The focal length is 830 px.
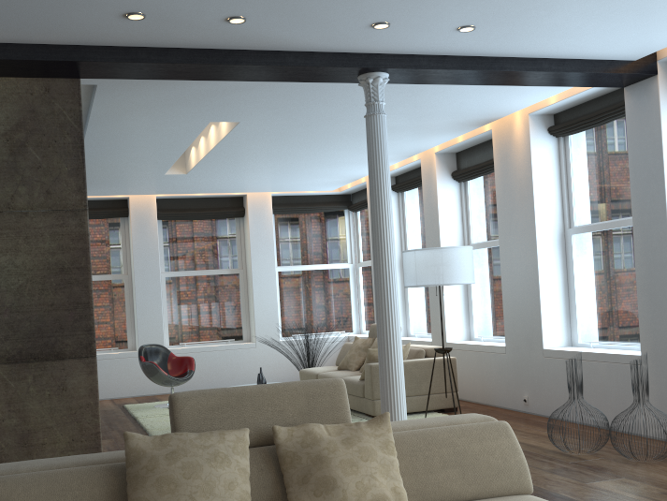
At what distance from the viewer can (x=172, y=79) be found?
580 cm

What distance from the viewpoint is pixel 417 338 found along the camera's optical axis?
11.4 m

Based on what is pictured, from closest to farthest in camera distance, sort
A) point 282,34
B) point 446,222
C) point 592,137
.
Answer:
point 282,34, point 592,137, point 446,222

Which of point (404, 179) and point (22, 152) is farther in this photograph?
point (404, 179)

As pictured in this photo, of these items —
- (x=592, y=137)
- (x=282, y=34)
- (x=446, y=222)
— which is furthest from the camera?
(x=446, y=222)

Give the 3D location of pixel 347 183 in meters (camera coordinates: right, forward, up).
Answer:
(0.20, 12.47, 1.00)

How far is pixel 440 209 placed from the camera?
10.3 m

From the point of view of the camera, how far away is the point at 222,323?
42.7 feet

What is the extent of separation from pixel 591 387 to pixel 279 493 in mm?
4961

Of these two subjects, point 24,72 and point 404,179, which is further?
point 404,179

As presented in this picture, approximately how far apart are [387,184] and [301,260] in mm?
7625

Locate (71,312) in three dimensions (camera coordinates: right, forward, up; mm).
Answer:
(-1772, 5508, -416)

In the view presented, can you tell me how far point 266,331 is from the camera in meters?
12.9

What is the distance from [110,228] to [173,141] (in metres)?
4.54

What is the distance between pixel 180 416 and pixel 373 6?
278 centimetres

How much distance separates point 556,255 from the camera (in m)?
8.41

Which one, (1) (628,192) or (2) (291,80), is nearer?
(2) (291,80)

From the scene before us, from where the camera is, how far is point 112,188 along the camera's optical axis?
37.4 feet

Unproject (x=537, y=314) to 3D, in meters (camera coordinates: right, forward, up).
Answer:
(2.02, 8.36, -0.64)

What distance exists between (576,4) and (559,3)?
119 millimetres

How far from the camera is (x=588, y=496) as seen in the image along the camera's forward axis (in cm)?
509

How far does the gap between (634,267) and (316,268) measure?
22.2ft

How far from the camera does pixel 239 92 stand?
22.0ft
